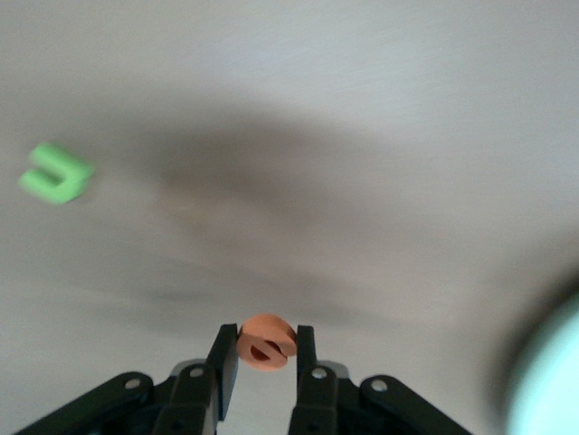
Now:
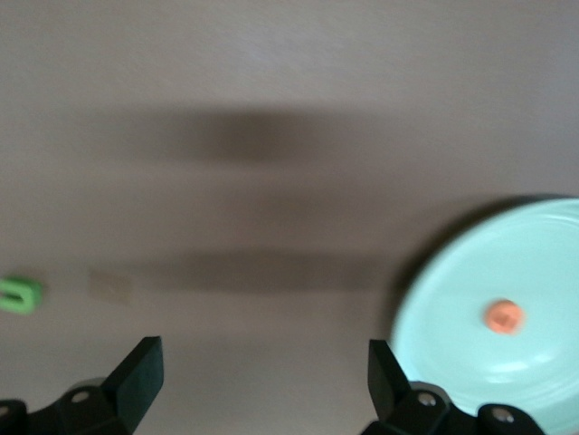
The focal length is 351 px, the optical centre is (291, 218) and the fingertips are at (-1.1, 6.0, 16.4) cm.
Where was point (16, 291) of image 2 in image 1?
[61, 170]
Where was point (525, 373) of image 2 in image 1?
out of view
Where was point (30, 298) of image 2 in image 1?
[75, 185]
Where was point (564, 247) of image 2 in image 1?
out of view
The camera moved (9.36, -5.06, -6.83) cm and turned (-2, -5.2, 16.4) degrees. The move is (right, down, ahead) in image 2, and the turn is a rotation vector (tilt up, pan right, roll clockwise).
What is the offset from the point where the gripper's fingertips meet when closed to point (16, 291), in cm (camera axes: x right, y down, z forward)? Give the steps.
Same point in image 1: (61, 170)
Lens distortion: small
Without the rotation = (61, 170) rotated by (2, 5.2, -16.4) degrees = (98, 220)
Disparity in x = 98 - 16 = 82 px
Pixels from centre = 98 - 291 = -193 px
Depth = (focal length * move right - pixels from centre * move ahead) / disparity = (351 * 9.36 - (-193) * (-6.83)) / 82 = (3285.36 - 1318.19) / 82 = 1967.17 / 82 = 24.0 cm
Right of the camera ~ -19.0 cm
Down from the camera ~ 5.0 cm
From the fingertips = (right, down, depth) - fingertips = (-19.0, 5.0, 24.0) - (-1.1, 6.0, 16.4) = (-17.9, -1.0, 7.6) cm
If I closed now, would that point be between the fingertips? no
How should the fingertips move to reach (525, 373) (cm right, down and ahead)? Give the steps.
Same point in image 1: out of view, so can't triangulate
Depth by eye ~ 27.2 cm
Right of the camera ~ 18.3 cm
Down from the camera ~ 12.1 cm
From the fingertips = (right, down, depth) - fingertips = (18.3, 12.1, 27.2) - (-1.1, 6.0, 16.4) = (19.4, 6.1, 10.8) cm
If I closed now, would that point be between the fingertips? no
